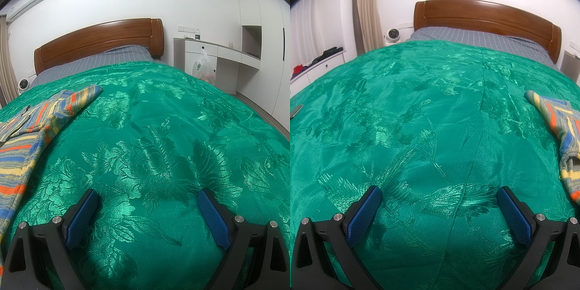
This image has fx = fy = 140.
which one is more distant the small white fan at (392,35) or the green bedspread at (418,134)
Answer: That would be the small white fan.
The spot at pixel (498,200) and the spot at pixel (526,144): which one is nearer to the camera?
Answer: The spot at pixel (498,200).
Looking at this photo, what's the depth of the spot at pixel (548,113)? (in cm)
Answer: 14.5 centimetres or so.
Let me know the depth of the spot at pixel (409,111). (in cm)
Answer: It's about 15.0 centimetres away.
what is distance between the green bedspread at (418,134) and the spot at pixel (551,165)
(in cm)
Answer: Somewhere around 13.3 centimetres.
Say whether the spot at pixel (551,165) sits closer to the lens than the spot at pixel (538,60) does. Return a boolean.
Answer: True
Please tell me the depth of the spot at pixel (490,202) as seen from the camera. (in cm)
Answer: That's 8.3 centimetres.
